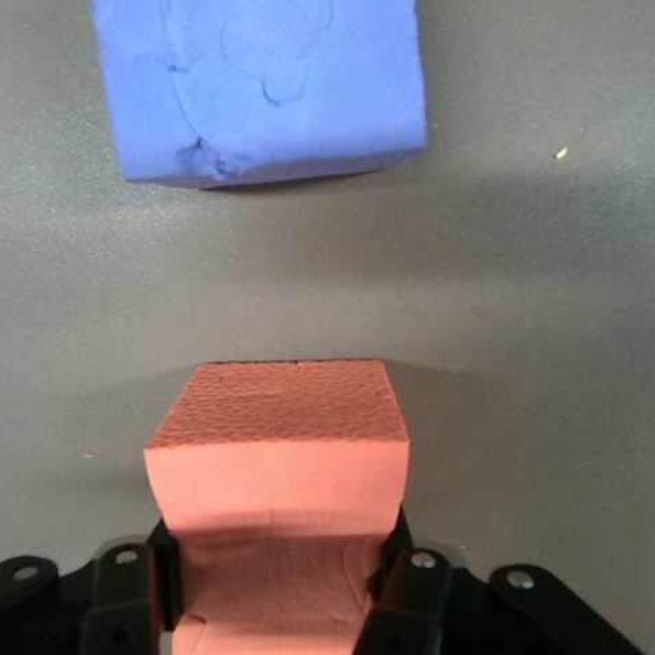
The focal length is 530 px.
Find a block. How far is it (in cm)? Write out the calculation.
Position in the image: (231, 92)
Opposite edges: (107, 94), (423, 94)
Span in pixels = 423 - 107 = 316 px
True span ~ 6.0 cm
Distance = focal length * true span / span in pixels = 530 * 6.0 / 316 = 10.1 cm
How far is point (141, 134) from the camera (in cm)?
10.2
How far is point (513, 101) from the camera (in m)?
0.155
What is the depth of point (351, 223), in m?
0.164
